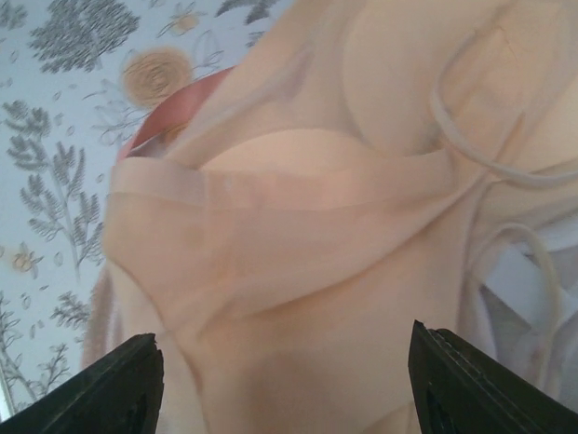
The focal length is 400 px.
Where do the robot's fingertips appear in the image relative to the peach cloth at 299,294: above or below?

Below.

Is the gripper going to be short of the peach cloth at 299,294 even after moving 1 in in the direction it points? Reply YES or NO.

YES.

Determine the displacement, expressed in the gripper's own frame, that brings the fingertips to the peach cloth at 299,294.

Right 0.1 in, down 1.1 in, forward 2.4 in.

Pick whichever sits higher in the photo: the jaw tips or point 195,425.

The jaw tips.

